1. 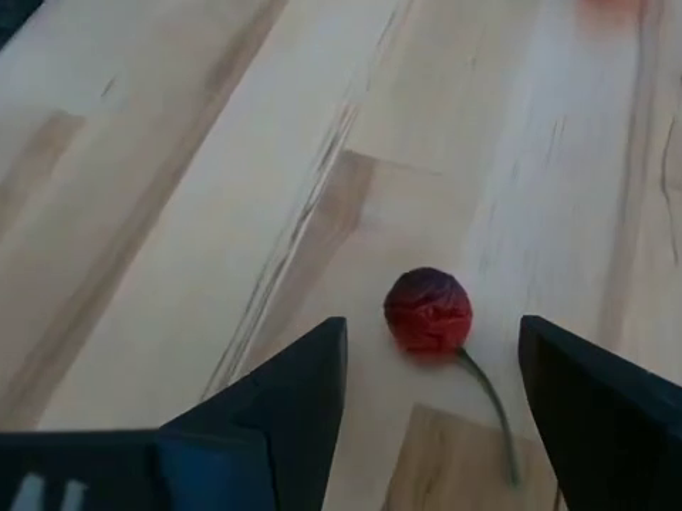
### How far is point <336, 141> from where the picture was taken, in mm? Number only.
149

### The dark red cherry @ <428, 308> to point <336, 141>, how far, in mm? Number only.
71

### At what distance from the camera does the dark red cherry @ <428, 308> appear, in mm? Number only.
101

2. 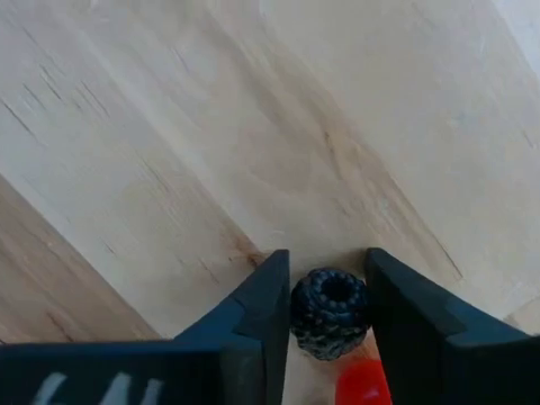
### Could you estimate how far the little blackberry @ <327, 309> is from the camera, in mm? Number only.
91

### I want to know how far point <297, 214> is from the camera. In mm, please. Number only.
103

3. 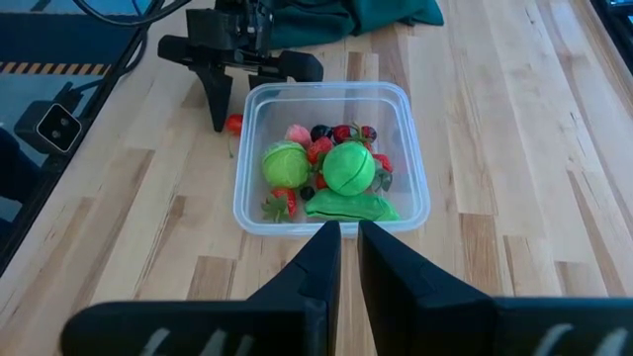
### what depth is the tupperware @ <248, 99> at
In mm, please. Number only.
351

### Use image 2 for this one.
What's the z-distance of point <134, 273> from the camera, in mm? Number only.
111

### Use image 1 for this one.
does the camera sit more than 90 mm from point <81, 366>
yes

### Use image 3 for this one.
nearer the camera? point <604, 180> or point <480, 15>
point <604, 180>

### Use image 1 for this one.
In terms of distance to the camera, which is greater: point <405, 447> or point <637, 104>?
point <637, 104>

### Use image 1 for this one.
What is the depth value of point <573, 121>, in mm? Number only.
138

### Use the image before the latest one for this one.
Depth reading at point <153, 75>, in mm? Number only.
97

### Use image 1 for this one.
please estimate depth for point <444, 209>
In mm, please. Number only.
134

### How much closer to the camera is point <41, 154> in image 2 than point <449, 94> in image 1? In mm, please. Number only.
45

